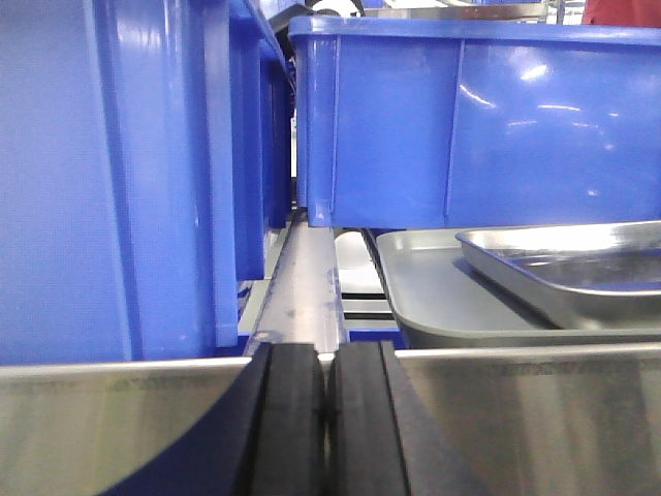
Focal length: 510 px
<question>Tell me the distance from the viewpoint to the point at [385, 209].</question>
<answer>46.2 centimeters</answer>
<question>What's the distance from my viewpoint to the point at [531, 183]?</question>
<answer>46.5 centimeters</answer>
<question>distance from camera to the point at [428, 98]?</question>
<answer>43.6 centimeters</answer>
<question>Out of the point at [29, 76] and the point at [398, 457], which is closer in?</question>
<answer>The point at [398, 457]</answer>
